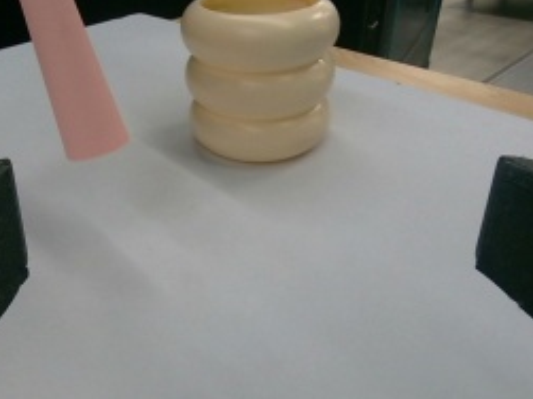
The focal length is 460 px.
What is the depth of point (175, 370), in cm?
19.1
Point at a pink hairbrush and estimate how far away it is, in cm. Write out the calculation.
Pixel: (81, 134)
Edges: (35, 46), (83, 30)
Apparent size = √((83 - 35)² + (46 - 30)²) = 51 px
Physical size ≈ 2.3 cm
Depth = focal length · physical size / apparent size = 460 · 2.3 / 51 = 20.7 cm
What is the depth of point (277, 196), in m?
0.288
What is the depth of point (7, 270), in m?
0.082
